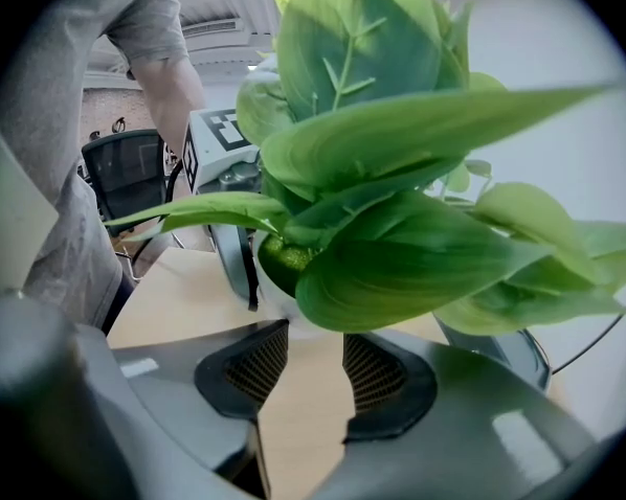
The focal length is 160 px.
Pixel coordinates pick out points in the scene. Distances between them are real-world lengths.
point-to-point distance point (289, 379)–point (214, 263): 0.205 m
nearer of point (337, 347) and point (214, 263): Point (337, 347)
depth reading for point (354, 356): 0.093 m
